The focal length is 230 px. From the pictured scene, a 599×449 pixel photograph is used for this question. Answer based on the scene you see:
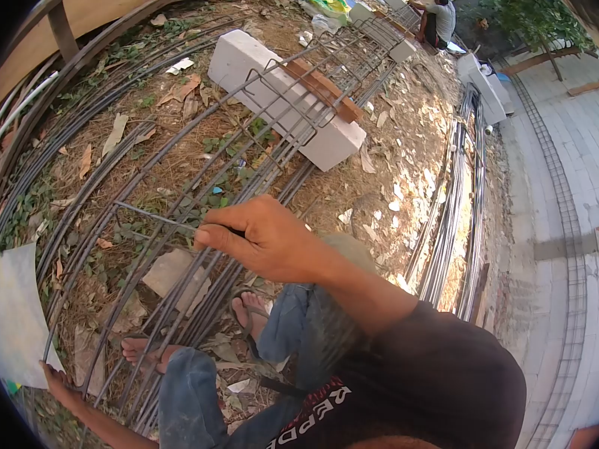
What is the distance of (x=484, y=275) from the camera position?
1.408 m

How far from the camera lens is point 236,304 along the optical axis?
57.8 cm

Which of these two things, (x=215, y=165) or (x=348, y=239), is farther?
(x=215, y=165)

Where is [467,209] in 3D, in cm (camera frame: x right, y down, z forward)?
(129.5, -11.1, 143.9)

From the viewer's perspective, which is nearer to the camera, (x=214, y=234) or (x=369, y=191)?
(x=214, y=234)

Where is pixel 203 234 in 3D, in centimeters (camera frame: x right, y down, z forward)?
(-9.0, 0.9, 20.3)

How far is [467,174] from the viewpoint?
5.138ft

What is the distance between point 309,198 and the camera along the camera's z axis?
2.662ft

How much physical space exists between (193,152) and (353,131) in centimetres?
50.1

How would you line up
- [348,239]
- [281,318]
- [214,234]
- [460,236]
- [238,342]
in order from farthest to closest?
[460,236], [238,342], [281,318], [348,239], [214,234]

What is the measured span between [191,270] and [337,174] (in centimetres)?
66.7

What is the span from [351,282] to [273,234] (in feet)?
0.349

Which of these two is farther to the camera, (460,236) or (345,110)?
(460,236)

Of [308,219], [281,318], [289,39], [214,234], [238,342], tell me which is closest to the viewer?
[214,234]

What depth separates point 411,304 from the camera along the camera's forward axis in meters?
0.314

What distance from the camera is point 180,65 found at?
0.595m

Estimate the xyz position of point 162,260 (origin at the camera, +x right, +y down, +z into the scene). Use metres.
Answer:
(-0.344, 0.091, 0.501)

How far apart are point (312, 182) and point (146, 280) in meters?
0.632

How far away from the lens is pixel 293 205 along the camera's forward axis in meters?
0.775

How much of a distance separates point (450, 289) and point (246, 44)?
1.622 metres

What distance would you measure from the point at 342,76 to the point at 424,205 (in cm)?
84.0

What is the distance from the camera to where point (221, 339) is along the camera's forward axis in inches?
22.70

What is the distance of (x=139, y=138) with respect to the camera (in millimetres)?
521
